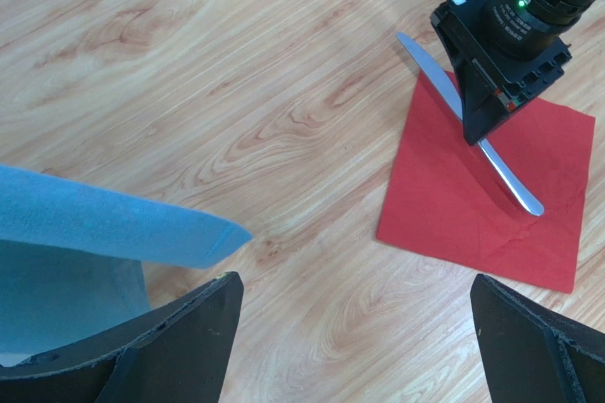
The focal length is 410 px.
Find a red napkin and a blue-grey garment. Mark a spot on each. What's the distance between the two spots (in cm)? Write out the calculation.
Red napkin: at (455, 219), depth ≈ 41.2 cm
Blue-grey garment: at (52, 238), depth ≈ 14.4 cm
Offset in the image plane ≈ 20.6 cm
Depth offset = 41.2 − 14.4 = 26.8 cm
Total distance = √(offset in the image plane² + depth offset²) = √(20.6² + 26.8²) = 33.8 cm
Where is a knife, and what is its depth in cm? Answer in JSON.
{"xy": [438, 76], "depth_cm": 43.5}
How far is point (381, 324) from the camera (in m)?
0.39
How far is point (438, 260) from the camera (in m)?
0.41
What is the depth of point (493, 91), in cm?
31.3
